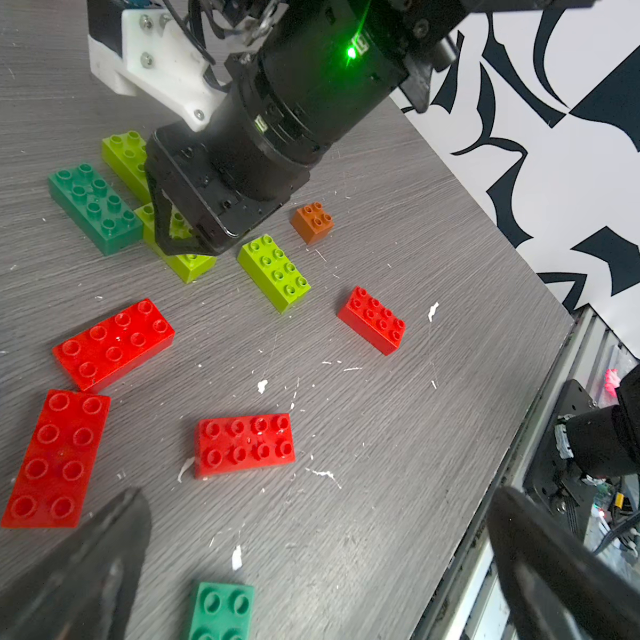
**Question:** Compared with the right side of the image, does the left side show more or less of the dark green oblong plastic brick at (223, 607)?
**Answer:** More.

**Question:** Working up from the photo's lower edge, would the lime brick at (265, 263) be met later than the dark green oblong plastic brick at (223, 607)?
**Answer:** Yes.

